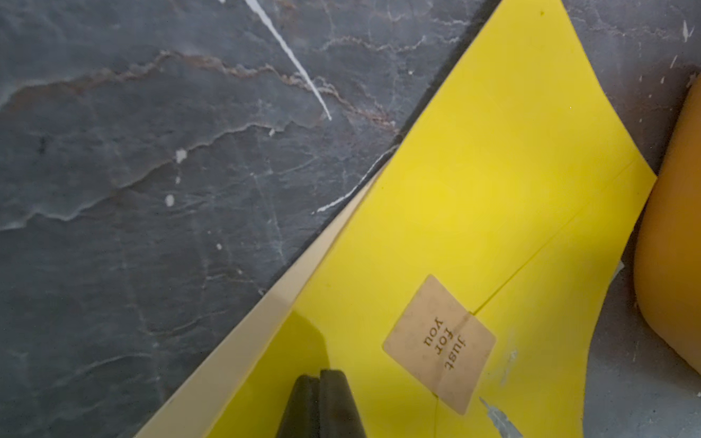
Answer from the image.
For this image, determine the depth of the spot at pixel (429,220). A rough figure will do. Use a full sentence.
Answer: Measured from the camera, the spot at pixel (429,220) is 115 millimeters away.
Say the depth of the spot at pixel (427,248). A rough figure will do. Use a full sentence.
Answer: The camera sees the spot at pixel (427,248) at a depth of 115 millimeters.
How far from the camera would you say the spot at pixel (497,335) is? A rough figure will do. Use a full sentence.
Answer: Measured from the camera, the spot at pixel (497,335) is 137 millimeters away.
